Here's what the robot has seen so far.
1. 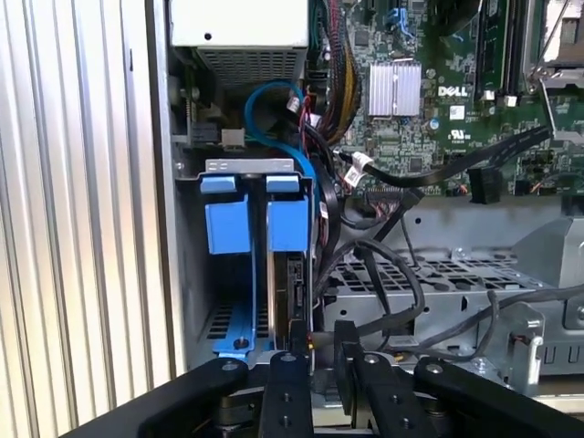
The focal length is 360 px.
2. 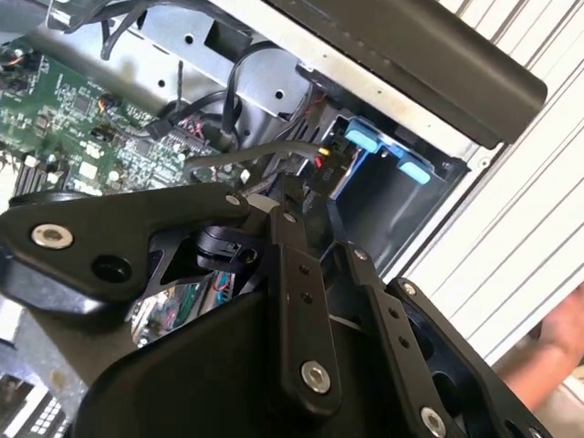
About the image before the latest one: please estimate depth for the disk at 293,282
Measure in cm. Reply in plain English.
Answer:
Its depth is about 19.6 cm.
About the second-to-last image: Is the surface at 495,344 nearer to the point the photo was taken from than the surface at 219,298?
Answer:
yes
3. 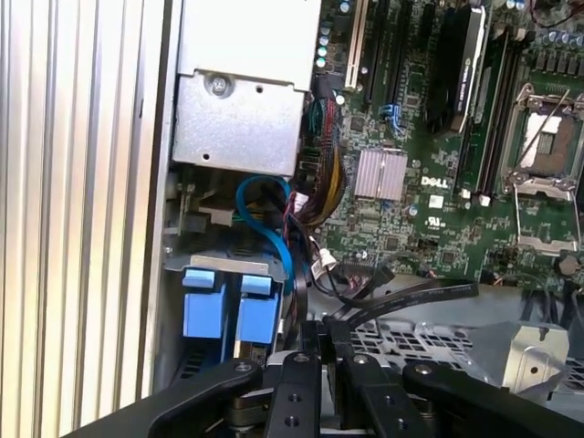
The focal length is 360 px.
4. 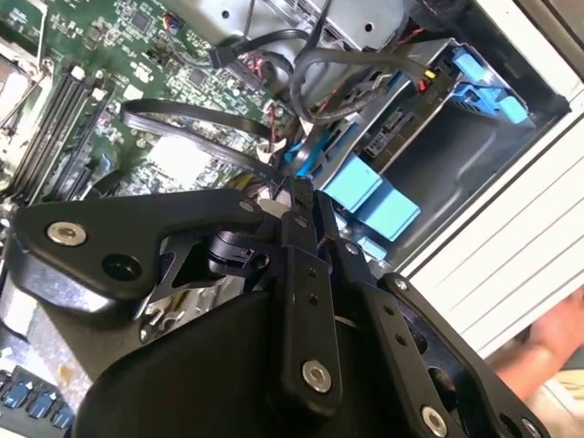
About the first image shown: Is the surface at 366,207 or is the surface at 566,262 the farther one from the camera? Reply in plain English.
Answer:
The farther one is the surface at 366,207.
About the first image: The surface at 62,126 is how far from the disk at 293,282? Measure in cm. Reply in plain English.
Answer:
I'd say 26.3 cm.
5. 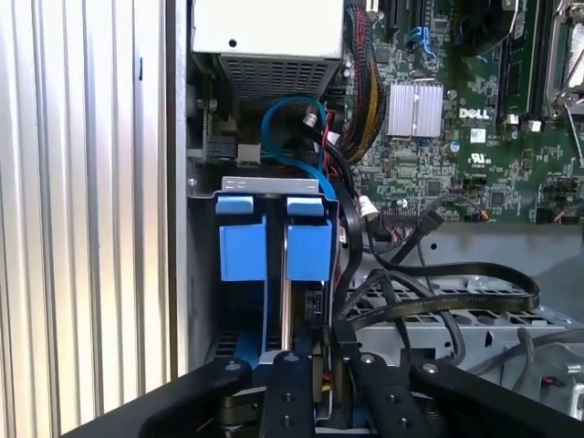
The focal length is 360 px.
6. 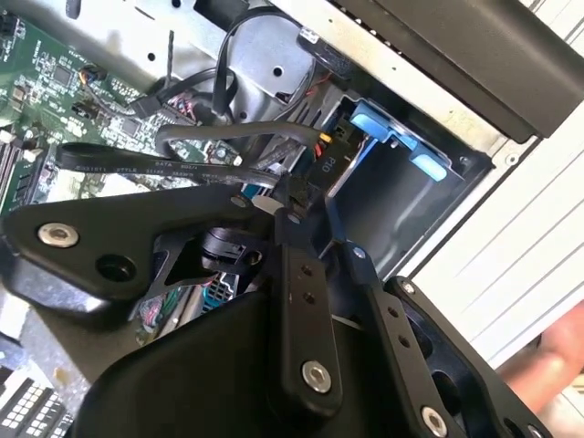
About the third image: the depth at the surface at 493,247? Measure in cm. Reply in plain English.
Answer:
Close to 35.2 cm.
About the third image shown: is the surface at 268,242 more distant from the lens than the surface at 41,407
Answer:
no
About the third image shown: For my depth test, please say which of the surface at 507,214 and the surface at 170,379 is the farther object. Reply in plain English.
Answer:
That's the surface at 507,214.
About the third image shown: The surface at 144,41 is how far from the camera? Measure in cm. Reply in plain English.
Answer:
Estimated at 32.5 cm.
